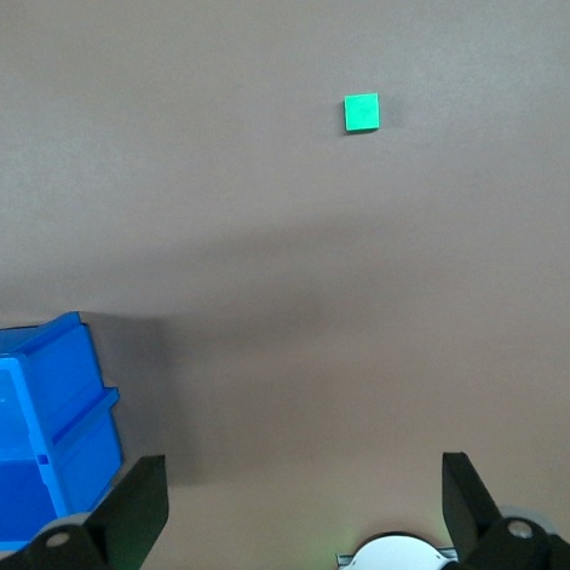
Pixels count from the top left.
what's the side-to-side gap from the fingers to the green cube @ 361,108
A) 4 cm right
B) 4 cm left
A)

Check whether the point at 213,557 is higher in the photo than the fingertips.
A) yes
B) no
B)

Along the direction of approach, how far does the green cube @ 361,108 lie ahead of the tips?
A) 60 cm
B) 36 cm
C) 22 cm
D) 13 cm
B)

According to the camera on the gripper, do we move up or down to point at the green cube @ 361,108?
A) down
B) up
B)

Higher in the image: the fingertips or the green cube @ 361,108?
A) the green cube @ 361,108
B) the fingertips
A)

